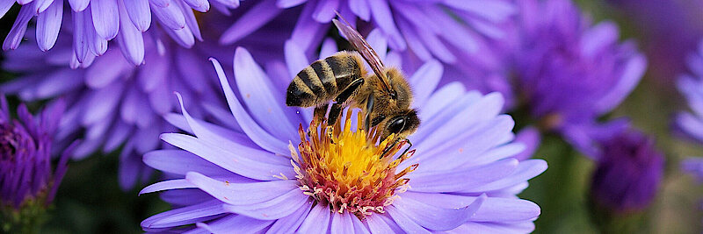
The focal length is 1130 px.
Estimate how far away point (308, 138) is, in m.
0.118
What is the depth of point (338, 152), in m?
0.116
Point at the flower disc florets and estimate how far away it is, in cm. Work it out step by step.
Pixel: (350, 167)
Opposite edges: (291, 148), (406, 187)
Size in the image = √((406 − 291)² + (187 − 148)²) = 121 px
True size ≈ 1.2 cm
Depth = focal length × true size / size in the image = 1130 × 1.2 / 121 = 11.2 cm
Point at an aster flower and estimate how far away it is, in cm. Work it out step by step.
Pixel: (626, 173)
Opposite edges: (612, 212), (642, 133)
Size in the image = √((642 − 612)² + (212 − 133)²) = 85 px
True size ≈ 1.1 cm
Depth = focal length × true size / size in the image = 1130 × 1.1 / 85 = 14.6 cm
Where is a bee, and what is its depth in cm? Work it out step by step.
Pixel: (356, 88)
Opposite edges: (303, 68), (419, 119)
Size in the image = √((419 − 303)² + (119 − 68)²) = 127 px
True size ≈ 1.3 cm
Depth = focal length × true size / size in the image = 1130 × 1.3 / 127 = 11.6 cm
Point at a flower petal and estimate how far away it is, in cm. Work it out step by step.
Pixel: (228, 158)
Opposite edges: (161, 135), (291, 177)
Size in the image = √((291 − 161)² + (177 − 135)²) = 137 px
True size ≈ 1.3 cm
Depth = focal length × true size / size in the image = 1130 × 1.3 / 137 = 10.7 cm
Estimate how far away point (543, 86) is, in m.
0.152
